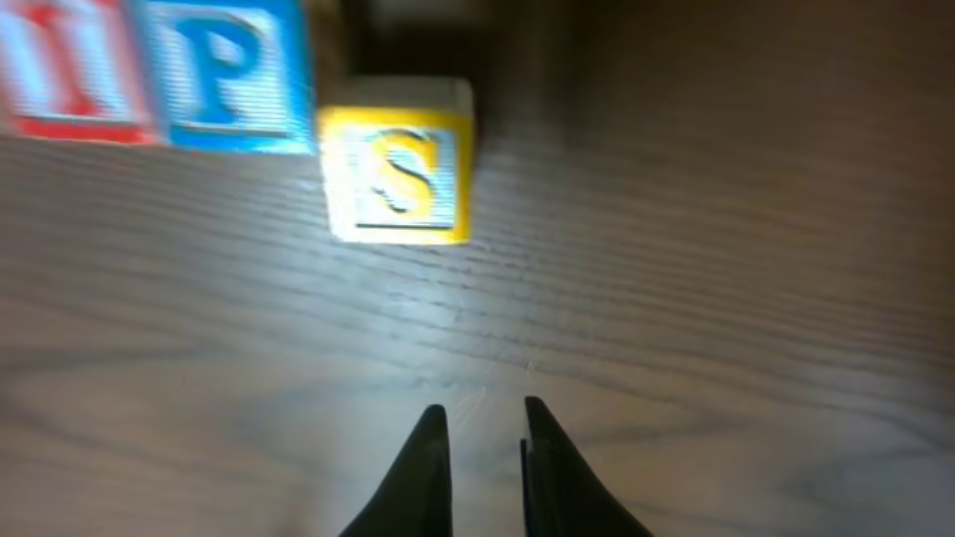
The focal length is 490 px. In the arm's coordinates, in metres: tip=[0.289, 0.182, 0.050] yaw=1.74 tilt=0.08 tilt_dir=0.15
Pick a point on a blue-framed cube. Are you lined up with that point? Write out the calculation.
Blue-framed cube: pixel (227, 45)
Going straight down, the gripper lands at: (474, 281)
Gap right in the picture ≈ -0.044 m
Gap up in the picture ≈ 0.069 m
Picture right, in the arm's axes = (cos(yaw), sin(yaw)) = (cos(1.74), sin(1.74)) = (-0.168, 0.986)
Picture up, in the arm's axes = (-sin(yaw), cos(yaw)) = (-0.986, -0.168)
Move = gap right × picture right + gap up × picture up = -0.044 × (-0.168, 0.986) + 0.069 × (-0.986, -0.168) = (-0.061, -0.055) m
Goal = tip + move = (0.289, 0.182) + (-0.061, -0.055) = (0.228, 0.127) m
Length of the move = √((-0.061)² + (-0.055)²) = 0.082 m
Lined up (within 0.02 m)? 0.082 ≥ 0.02, so no
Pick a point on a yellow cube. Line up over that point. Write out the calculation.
Yellow cube: pixel (396, 129)
Going straight down, the gripper lands at: (474, 281)
Gap right in the picture ≈ -0.015 m
Gap up in the picture ≈ 0.054 m
Picture right, in the arm's axes = (cos(yaw), sin(yaw)) = (cos(1.74), sin(1.74)) = (-0.168, 0.986)
Picture up, in the arm's axes = (-sin(yaw), cos(yaw)) = (-0.986, -0.168)
Move = gap right × picture right + gap up × picture up = -0.015 × (-0.168, 0.986) + 0.054 × (-0.986, -0.168) = (-0.051, -0.024) m
Goal = tip + move = (0.289, 0.182) + (-0.051, -0.024) = (0.238, 0.158) m
Length of the move = √((-0.051)² + (-0.024)²) = 0.056 m
Already lined up (within 0.02 m)? 0.056 ≥ 0.02, so no
